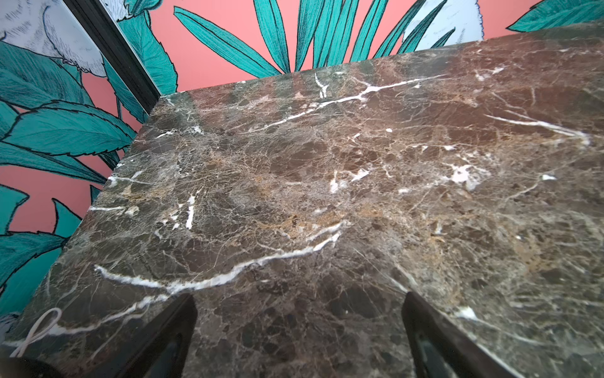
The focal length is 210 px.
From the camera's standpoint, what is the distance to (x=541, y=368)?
11.7cm

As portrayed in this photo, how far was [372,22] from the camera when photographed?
13.80 inches

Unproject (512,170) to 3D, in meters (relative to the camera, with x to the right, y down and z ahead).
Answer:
(0.196, -0.010, 0.191)

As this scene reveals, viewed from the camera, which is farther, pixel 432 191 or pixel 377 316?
pixel 432 191

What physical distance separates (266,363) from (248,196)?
0.13 metres

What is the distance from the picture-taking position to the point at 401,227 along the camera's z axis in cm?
17.6

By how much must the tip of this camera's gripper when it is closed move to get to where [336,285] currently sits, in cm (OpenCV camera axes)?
(3.1, 2.1, 6.3)

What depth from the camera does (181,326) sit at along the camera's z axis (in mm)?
84

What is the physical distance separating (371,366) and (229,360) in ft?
0.30

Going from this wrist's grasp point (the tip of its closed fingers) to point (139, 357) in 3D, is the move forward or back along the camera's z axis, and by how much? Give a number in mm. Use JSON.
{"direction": "back", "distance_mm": 31}

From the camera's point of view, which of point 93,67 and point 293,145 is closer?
point 293,145

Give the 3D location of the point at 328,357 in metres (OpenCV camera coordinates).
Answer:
(0.021, 0.103, 0.134)

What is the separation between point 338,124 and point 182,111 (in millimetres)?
253

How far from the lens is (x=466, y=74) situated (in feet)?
0.94

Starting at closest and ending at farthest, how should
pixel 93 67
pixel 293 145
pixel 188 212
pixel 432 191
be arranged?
pixel 432 191 < pixel 188 212 < pixel 293 145 < pixel 93 67

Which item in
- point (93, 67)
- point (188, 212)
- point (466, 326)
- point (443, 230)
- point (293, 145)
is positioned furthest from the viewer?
point (93, 67)

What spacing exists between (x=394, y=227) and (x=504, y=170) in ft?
0.38

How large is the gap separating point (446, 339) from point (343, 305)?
89 mm

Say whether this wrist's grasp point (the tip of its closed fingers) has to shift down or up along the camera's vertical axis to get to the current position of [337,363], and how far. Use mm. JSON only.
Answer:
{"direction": "down", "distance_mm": 54}

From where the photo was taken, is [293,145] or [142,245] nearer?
[142,245]

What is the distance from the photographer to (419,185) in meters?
0.20

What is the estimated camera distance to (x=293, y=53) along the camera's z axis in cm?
37.8

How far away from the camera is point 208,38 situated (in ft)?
1.17

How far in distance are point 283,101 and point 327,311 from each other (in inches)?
10.30

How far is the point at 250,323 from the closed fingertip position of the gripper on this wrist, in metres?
0.08

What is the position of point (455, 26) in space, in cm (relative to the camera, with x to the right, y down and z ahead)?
(27.2, -24.6, 35.8)

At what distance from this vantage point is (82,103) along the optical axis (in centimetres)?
30.5
